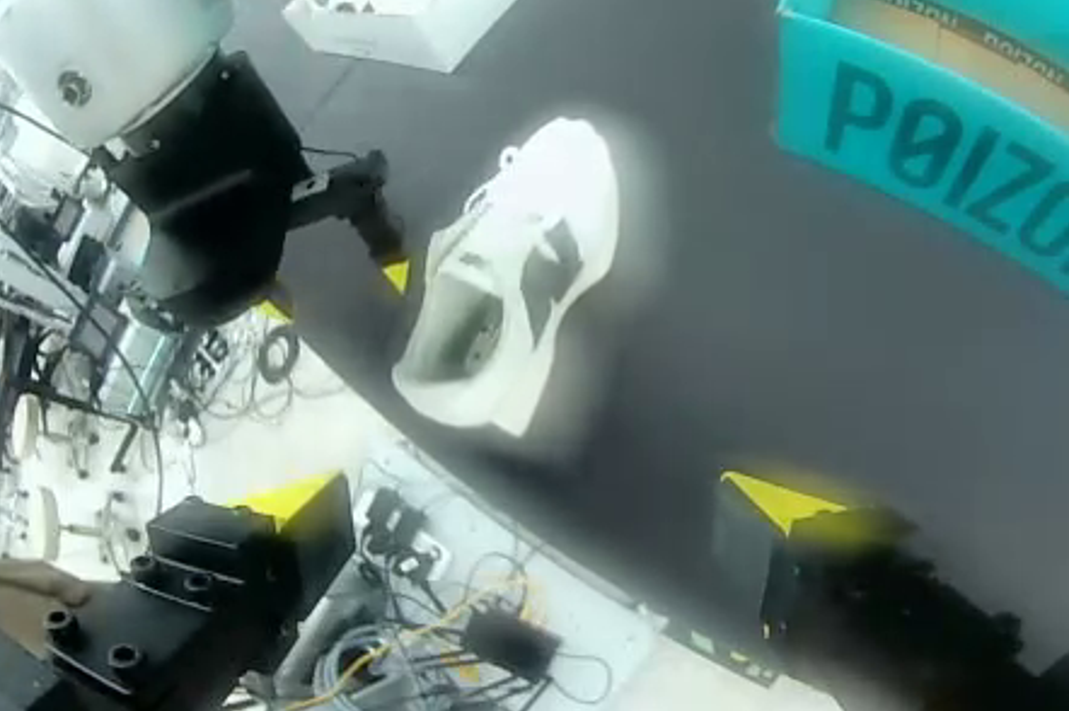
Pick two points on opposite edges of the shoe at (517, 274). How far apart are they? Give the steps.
Real span ~ 12.4 cm
Edge pixels: (434, 232), (574, 303)
Span in the image = sqrt((574 - 434)**2 + (303 - 232)**2) = 157 px
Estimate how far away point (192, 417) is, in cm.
157.4
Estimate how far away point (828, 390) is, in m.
0.339
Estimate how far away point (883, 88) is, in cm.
28.4
